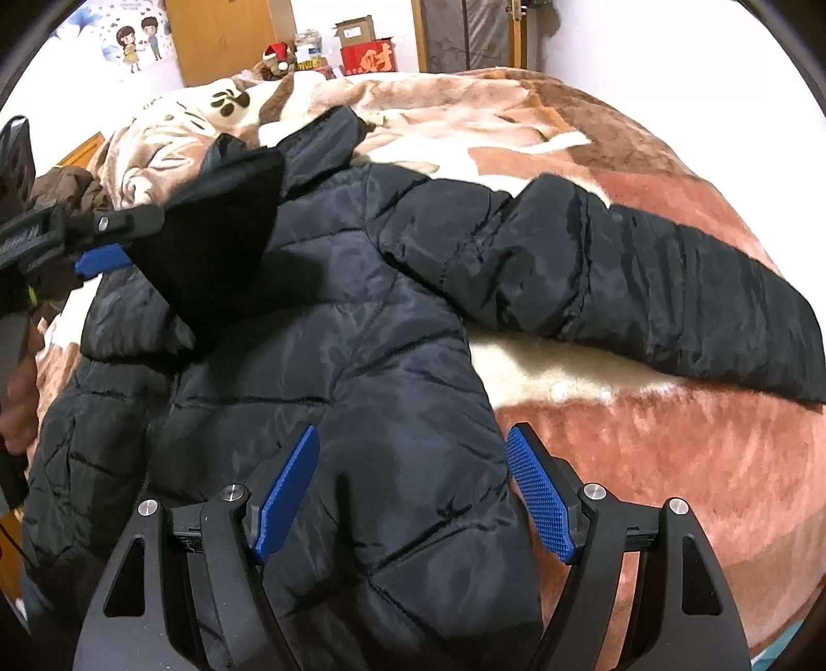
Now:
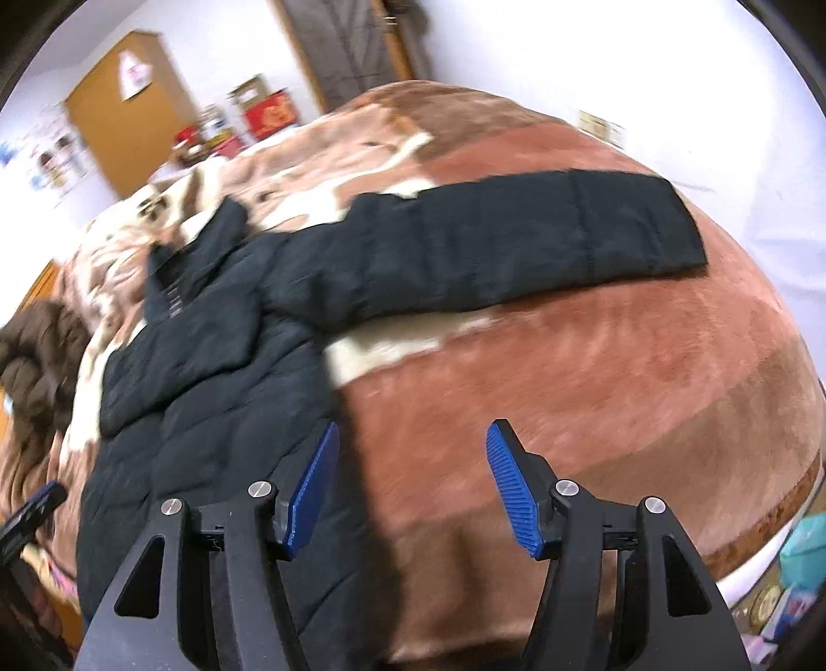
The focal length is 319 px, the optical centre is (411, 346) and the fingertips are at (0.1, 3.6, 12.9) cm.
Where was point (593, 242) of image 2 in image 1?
[771, 348]
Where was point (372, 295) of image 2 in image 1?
[586, 315]
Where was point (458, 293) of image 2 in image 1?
[663, 351]
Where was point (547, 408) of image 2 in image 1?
[709, 505]
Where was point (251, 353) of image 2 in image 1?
[364, 310]
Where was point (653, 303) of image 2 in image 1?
[788, 425]
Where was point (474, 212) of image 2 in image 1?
[681, 262]
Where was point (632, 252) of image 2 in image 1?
[793, 372]
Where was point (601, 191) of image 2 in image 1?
[778, 296]
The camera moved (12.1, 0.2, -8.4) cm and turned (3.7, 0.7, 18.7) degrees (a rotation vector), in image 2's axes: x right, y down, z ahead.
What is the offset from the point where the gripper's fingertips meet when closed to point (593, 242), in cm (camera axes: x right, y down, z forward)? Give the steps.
In image 1: (771, 348)
Lens distortion: too large to triangulate
Estimated depth ≈ 21.2 cm
Right of the camera ≈ 14.4 cm
Down from the camera ≈ -8.2 cm
From the fingertips = (right, down, depth) - fingertips = (14.4, -8.2, 21.2) - (0.1, 3.6, 12.9) = (14.3, -11.8, 8.3) cm
Between the fingers? no
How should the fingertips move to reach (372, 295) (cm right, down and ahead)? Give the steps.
In image 1: (586, 315)
Lens distortion: large, but it has little effect on this depth
Corrected for the turn = (586, 315) rotated by (-3.7, -0.7, -18.7) degrees = (564, 283)
Shift in x = 564 - 372 = 192 px
Pixels from centre = 564 - 411 = 153 px
Depth = (focal length * move right - pixels from centre * move ahead) / shift = (319 * 12.1 - 153 * (-8.4)) / 192 = (3859.9 - (-1285.2)) / 192 = 5145.1 / 192 = 26.8 cm
Right of the camera = (x - centre x) * depth / focal length = (372 - 411) * 26.8 / 319 = -3.3 cm
Down from the camera = (y - centre y) * depth / focal length = (295 - 346) * 26.8 / 319 = -4.3 cm
From the fingertips = (right, down, depth) - fingertips = (-3.3, -4.3, 26.8) - (0.1, 3.6, 12.9) = (-3.4, -7.9, 13.9) cm
Between the fingers? no
